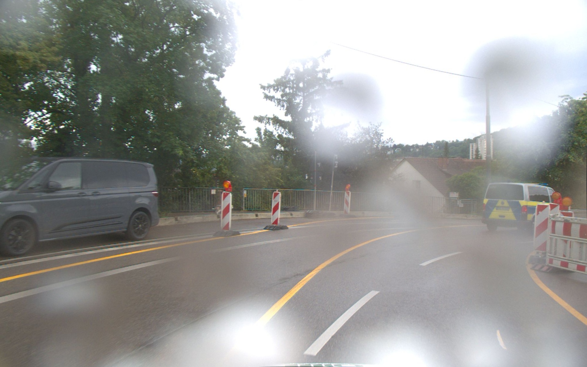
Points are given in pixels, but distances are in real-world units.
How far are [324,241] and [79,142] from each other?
870 centimetres

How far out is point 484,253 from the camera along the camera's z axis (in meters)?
12.1

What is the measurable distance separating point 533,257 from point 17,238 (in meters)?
10.7

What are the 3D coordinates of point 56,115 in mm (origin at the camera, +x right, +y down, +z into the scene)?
(-9258, -2370, 18873)

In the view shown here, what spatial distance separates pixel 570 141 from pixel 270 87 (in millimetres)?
21487

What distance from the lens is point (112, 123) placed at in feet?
49.1

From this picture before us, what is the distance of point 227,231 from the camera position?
1376 centimetres

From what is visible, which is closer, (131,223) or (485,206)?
(131,223)

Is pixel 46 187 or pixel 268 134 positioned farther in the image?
pixel 268 134

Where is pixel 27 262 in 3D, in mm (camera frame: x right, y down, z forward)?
(-4882, 1403, 8913)

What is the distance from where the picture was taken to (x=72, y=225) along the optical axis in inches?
407

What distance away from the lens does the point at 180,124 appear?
54.2 feet

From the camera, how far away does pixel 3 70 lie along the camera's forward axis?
13.2 meters

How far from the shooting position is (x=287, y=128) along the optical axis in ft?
105

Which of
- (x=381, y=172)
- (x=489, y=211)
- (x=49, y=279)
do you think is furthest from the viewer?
(x=381, y=172)

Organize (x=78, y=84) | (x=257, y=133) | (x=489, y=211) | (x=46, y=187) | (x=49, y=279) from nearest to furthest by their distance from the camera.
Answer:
(x=49, y=279)
(x=46, y=187)
(x=78, y=84)
(x=489, y=211)
(x=257, y=133)

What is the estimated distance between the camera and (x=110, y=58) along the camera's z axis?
50.4 ft

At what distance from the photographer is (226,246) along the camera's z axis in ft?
38.7

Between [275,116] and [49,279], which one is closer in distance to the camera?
[49,279]

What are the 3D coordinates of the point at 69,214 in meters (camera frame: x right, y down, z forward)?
(-4.80, 0.68, 10.35)

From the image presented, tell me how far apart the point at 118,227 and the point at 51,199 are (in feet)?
6.10

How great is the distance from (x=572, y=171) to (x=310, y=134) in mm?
20995

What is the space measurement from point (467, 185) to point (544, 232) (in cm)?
2241
